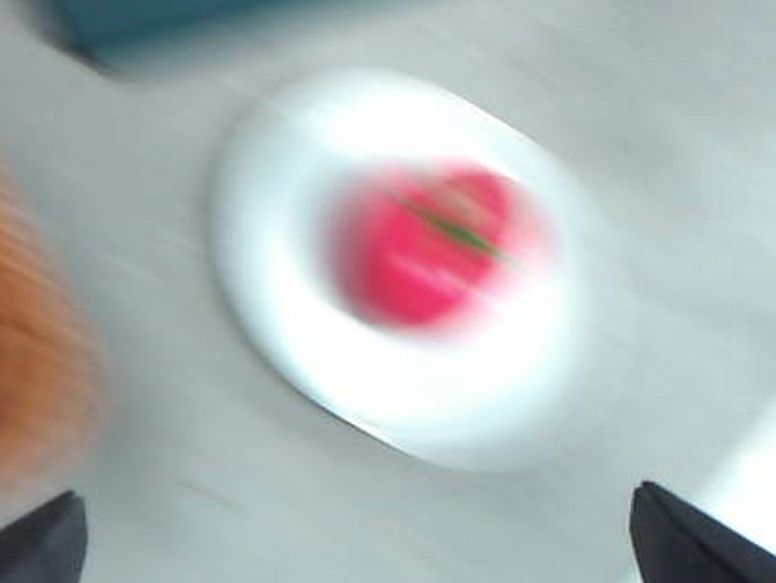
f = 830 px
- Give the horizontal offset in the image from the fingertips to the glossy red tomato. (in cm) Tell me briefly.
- 2.6 centimetres to the right, approximately.
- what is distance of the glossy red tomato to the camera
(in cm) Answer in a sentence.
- Its depth is about 36.2 centimetres.
